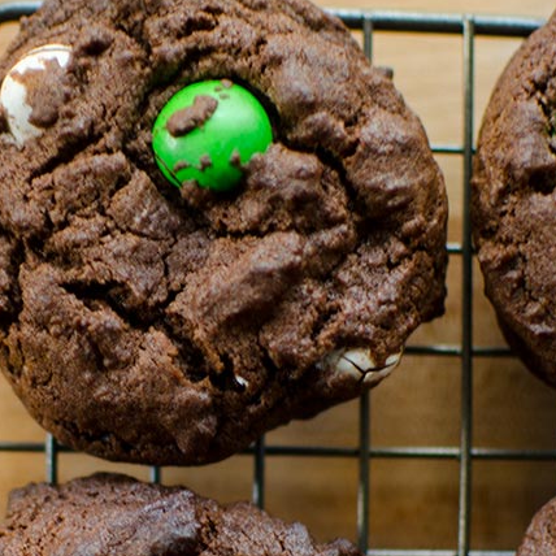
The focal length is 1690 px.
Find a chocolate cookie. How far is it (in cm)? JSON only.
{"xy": [189, 209], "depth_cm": 23.6}
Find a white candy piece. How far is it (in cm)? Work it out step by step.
Position in the image: (20, 88)
Edges: (9, 131), (47, 44)
Size in pixels = sqrt((47 - 9)**2 + (131 - 44)**2) = 95 px
Real size ~ 1.3 cm
Distance from the camera = focal length * real size / size in pixels = 1690 * 1.3 / 95 = 23.1 cm
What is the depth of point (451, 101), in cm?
27.0
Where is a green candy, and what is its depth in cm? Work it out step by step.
Position in the image: (209, 134)
Edges: (157, 163), (263, 105)
Size in pixels = sqrt((263 - 157)**2 + (163 - 105)**2) = 121 px
Real size ~ 1.6 cm
Distance from the camera = focal length * real size / size in pixels = 1690 * 1.6 / 121 = 22.3 cm
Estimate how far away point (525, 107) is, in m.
0.236
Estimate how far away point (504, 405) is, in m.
0.271
